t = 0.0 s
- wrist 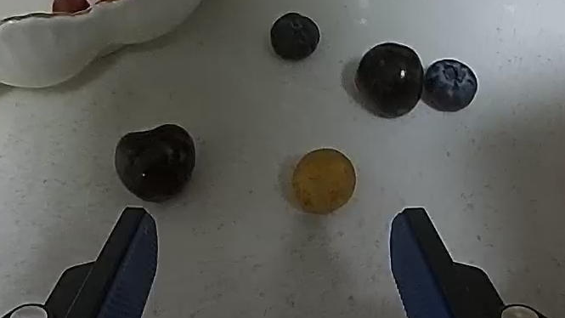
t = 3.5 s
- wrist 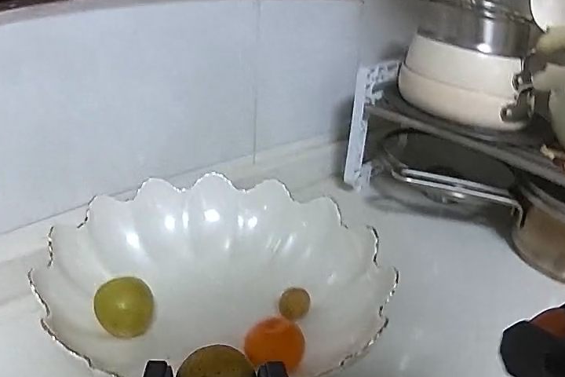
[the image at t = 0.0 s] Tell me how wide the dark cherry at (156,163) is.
2.9 centimeters.

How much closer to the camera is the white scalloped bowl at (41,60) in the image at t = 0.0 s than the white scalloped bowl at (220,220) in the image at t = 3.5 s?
30.7 centimeters.

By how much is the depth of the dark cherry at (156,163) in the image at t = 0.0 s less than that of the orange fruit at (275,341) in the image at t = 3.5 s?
16.1 centimeters.

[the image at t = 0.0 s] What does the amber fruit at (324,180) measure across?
2.4 centimeters.

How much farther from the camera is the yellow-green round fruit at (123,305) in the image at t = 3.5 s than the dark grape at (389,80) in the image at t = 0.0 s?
16.6 centimeters.

